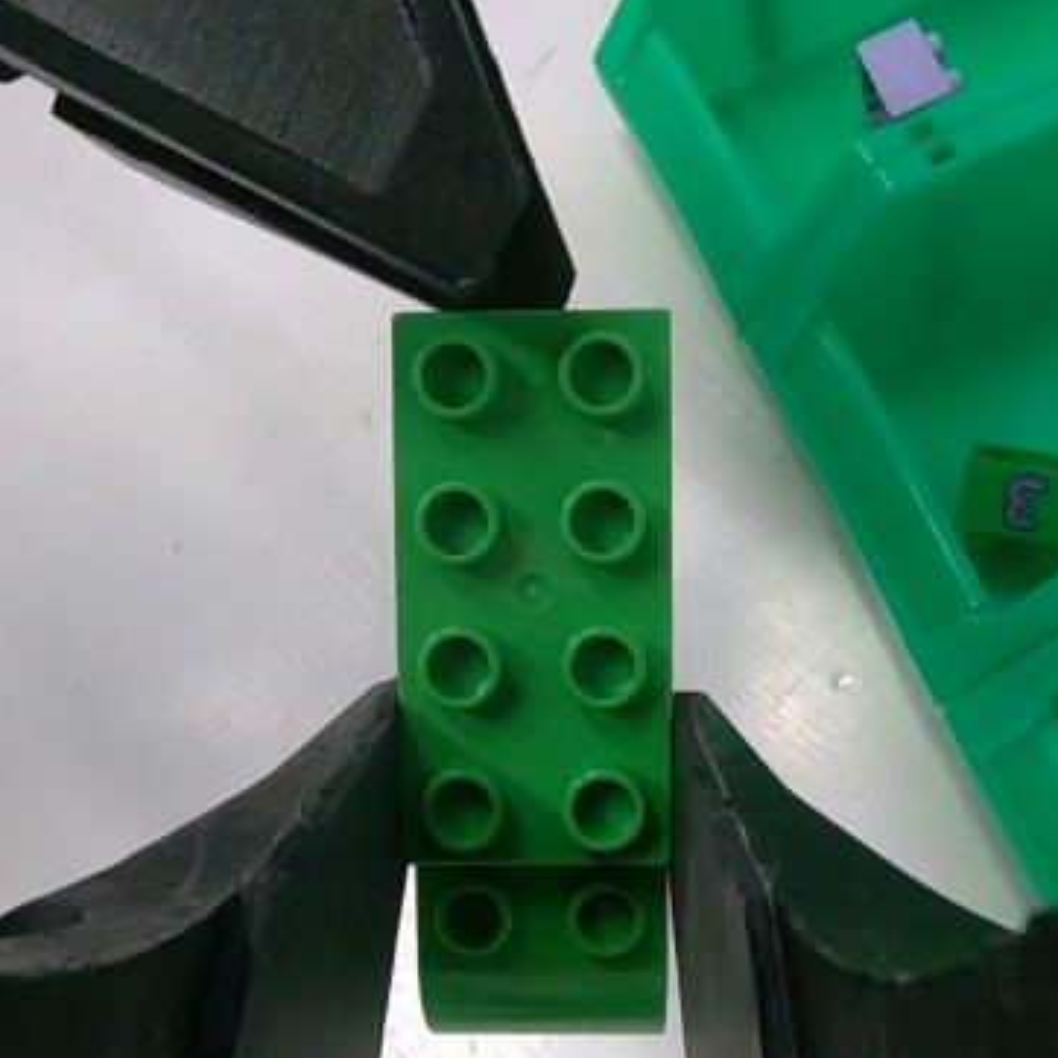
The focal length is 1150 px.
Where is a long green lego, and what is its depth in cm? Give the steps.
Location: (533, 638)
Opposite edges: (531, 314), (531, 1030)
Size in pixels = 1030 - 314 = 716 px
Physical size: about 8.3 cm
Distance = focal length * physical size / size in pixels = 1150 * 8.3 / 716 = 13.3 cm
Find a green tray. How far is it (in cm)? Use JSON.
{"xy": [793, 317], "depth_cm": 30.8}
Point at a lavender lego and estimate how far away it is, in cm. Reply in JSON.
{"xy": [907, 74], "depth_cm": 34.1}
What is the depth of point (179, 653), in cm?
36.8
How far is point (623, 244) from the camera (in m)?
0.383
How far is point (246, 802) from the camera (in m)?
0.104
